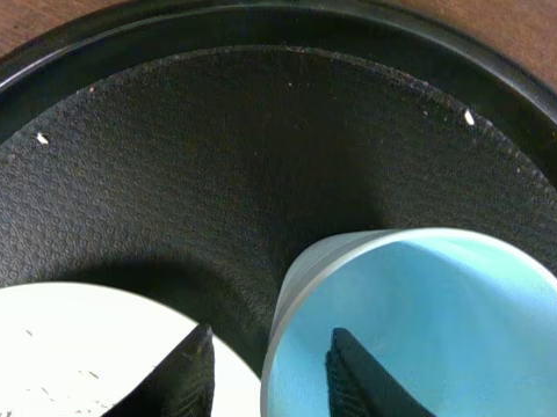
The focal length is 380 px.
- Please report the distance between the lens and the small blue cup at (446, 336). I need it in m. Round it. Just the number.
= 0.13
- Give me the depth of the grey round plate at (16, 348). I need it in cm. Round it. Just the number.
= 16
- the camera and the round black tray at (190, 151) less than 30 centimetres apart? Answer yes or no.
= yes
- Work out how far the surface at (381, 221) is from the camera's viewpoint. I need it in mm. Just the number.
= 170
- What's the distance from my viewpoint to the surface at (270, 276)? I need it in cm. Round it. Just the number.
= 17
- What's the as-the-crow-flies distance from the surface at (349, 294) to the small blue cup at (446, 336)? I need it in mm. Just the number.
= 45
